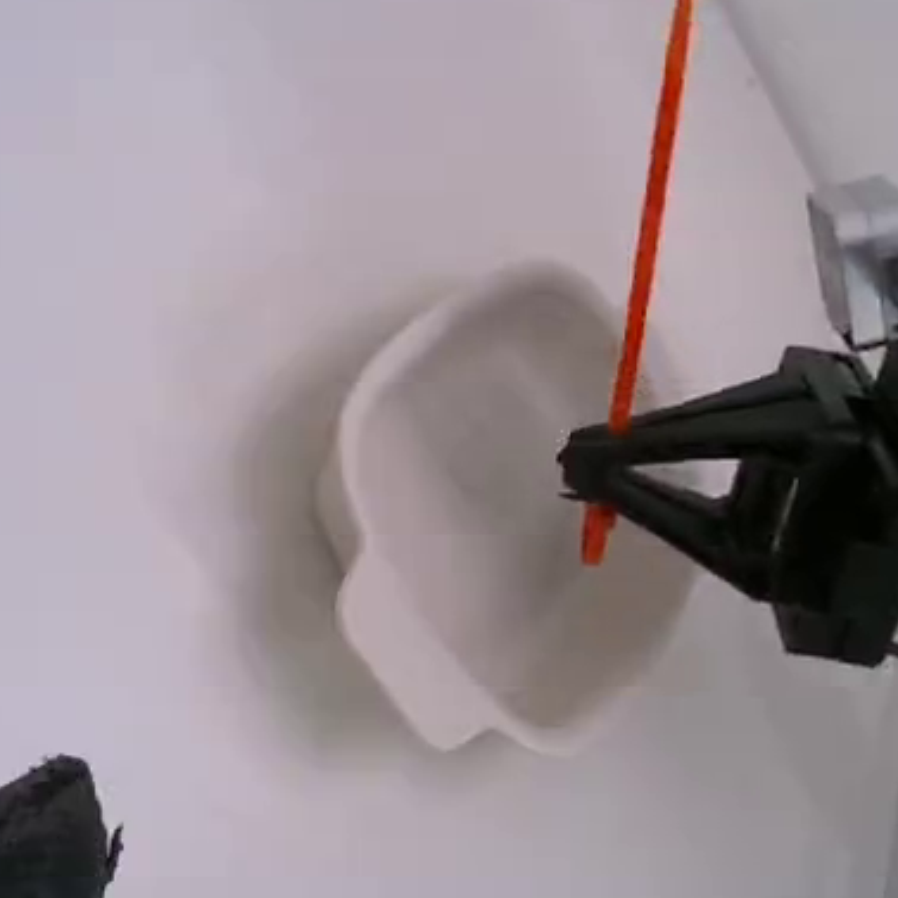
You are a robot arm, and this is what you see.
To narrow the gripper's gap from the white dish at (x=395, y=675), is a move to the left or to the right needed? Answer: Left
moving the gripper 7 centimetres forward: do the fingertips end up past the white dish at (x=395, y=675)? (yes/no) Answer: No
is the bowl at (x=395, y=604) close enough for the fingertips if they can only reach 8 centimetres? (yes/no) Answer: No
